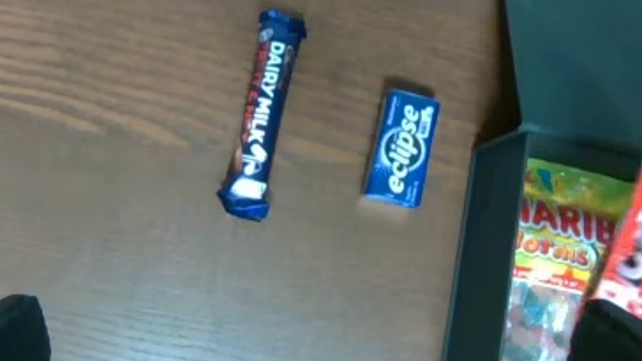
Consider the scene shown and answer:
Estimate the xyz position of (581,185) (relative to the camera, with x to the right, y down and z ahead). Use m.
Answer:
(0.187, 0.003, 0.418)

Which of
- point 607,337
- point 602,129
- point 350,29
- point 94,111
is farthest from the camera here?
point 350,29

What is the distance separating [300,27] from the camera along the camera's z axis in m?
0.404

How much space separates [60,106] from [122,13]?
8.1cm

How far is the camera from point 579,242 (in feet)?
1.341

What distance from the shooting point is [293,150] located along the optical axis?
41.2 cm

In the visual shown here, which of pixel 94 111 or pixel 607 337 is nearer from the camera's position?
pixel 607 337

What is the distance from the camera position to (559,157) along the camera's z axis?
15.49 inches

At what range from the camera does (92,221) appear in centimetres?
39.0

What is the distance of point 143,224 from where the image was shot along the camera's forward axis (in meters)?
0.394

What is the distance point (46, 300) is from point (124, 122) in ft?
0.423

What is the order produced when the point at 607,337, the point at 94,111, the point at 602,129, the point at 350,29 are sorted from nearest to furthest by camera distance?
1. the point at 607,337
2. the point at 602,129
3. the point at 94,111
4. the point at 350,29

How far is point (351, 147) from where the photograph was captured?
1.370 feet

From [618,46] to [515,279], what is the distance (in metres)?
0.181

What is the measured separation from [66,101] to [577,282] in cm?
37.7

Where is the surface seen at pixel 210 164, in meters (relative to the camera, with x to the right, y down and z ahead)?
(-0.078, -0.012, 0.403)

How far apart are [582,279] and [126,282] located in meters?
0.311

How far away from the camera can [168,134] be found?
0.401m

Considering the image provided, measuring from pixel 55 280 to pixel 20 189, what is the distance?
0.067 m

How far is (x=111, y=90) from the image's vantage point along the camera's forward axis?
399 mm

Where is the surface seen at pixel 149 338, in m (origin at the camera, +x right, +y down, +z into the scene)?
(-0.115, 0.105, 0.388)

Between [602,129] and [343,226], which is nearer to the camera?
[602,129]

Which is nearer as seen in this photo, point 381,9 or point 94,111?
point 94,111
